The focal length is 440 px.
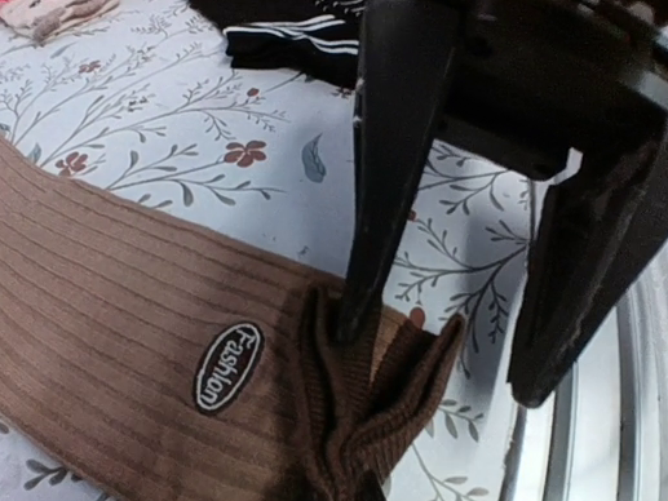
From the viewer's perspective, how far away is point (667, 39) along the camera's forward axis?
0.276 feet

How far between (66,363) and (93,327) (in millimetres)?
13

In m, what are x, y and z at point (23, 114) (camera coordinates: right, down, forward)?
(-0.153, -0.069, 0.174)

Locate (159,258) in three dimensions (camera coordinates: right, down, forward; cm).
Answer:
(-5.4, 0.2, 12.9)

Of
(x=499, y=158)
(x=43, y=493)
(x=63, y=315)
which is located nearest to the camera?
(x=43, y=493)

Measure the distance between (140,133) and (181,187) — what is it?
0.139 ft

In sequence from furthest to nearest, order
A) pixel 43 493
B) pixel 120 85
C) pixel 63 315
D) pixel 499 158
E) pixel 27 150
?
1. pixel 120 85
2. pixel 27 150
3. pixel 499 158
4. pixel 63 315
5. pixel 43 493

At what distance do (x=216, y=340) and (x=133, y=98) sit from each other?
13.9 cm

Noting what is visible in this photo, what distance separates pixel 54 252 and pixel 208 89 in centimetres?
11.4

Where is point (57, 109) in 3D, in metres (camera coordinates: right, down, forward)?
(-0.135, -0.070, 0.179)

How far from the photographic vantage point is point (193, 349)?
113 mm

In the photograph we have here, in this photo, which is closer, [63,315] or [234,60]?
[63,315]

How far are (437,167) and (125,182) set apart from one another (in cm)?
12.9

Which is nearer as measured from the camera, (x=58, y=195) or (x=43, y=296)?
(x=43, y=296)

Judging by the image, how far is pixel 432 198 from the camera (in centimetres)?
17.2

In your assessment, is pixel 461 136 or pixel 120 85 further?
pixel 120 85

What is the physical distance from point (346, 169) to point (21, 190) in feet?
0.43

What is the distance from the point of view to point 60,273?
12.0 centimetres

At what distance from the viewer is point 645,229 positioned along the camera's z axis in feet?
0.27

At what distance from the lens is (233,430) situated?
0.10 metres

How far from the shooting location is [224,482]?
0.303 ft

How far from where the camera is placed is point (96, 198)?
0.14m

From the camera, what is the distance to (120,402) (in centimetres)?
10.0
